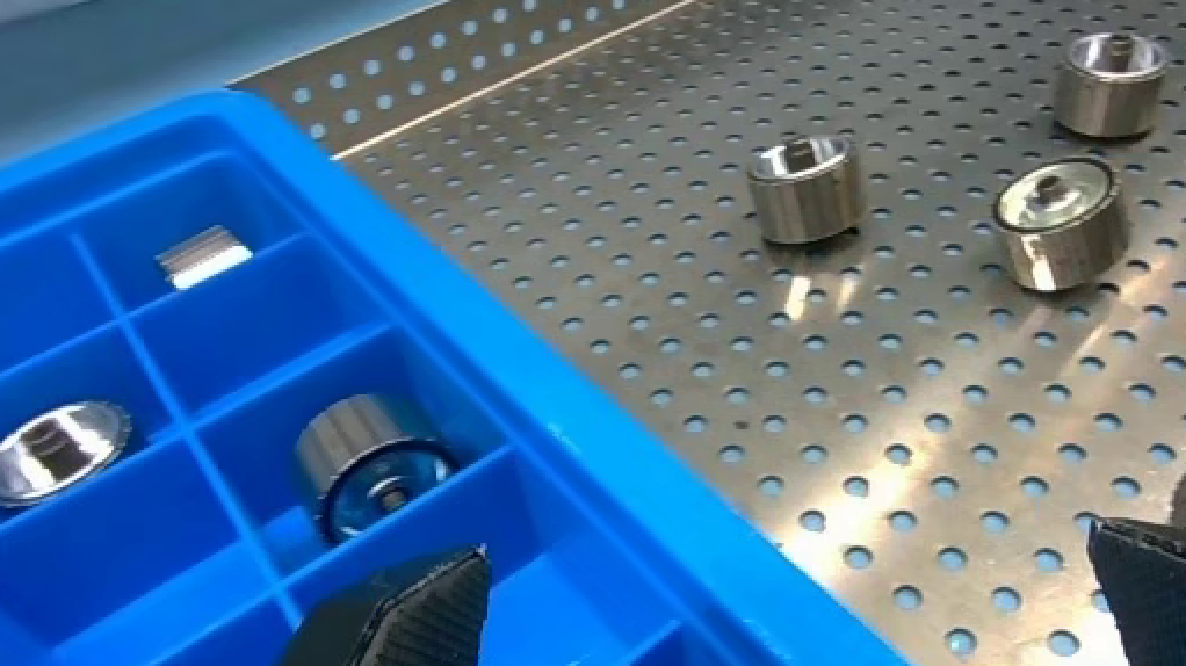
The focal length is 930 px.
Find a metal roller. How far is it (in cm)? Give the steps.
Pixel: (1059, 216)
Opposite edges: (1000, 240), (1122, 210)
Size in the image = √((1122 − 1000)² + (240 − 210)²) = 126 px
Physical size ≈ 3.5 cm
Depth = focal length × physical size ÷ size in the image = 930 × 3.5 ÷ 126 = 25.8 cm
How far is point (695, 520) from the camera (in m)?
0.142
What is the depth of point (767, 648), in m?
0.126
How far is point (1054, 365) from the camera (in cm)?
26.5
